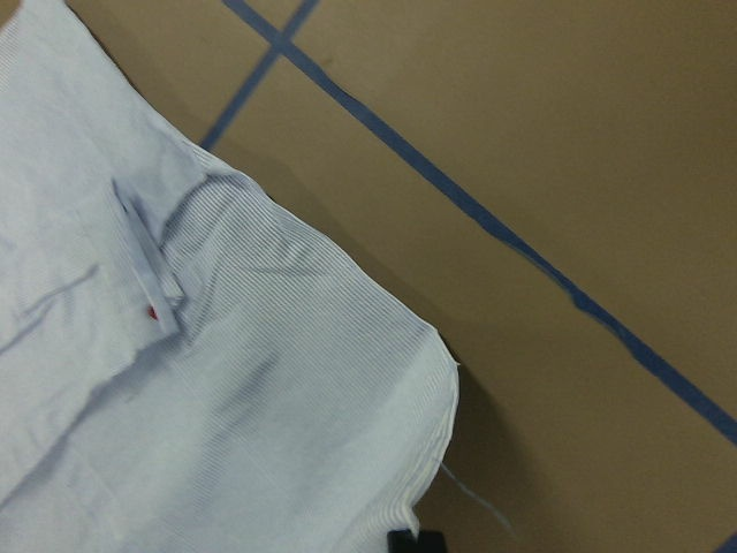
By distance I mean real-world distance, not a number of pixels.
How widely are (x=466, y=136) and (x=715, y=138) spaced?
0.132 m

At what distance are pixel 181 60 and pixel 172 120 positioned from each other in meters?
0.041

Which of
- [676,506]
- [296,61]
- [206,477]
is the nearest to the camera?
[676,506]

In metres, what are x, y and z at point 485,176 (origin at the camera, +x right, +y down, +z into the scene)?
(0.068, -0.058, 0.313)

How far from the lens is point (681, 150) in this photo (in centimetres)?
28.8

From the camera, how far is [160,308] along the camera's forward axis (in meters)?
0.327

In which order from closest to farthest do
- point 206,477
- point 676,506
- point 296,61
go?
point 676,506
point 206,477
point 296,61

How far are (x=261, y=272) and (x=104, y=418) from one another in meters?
0.140

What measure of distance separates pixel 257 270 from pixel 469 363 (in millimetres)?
137

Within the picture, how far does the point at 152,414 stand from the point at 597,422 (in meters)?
0.263

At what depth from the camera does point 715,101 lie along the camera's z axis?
0.284 m

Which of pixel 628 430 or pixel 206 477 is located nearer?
pixel 628 430

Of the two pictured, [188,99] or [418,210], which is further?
[188,99]

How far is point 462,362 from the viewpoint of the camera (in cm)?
31.0

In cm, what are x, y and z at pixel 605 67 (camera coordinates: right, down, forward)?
(13.3, -11.7, 30.0)

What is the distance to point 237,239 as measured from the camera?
0.321 m

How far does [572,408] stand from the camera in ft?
0.973

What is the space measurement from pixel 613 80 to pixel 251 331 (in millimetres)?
253

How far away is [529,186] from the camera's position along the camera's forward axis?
0.307 m

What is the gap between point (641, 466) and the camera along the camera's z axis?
11.27 inches

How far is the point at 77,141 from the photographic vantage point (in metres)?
0.363

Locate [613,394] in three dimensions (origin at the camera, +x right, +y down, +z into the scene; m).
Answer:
(0.133, 0.066, 0.292)

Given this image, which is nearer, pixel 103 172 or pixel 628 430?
pixel 628 430
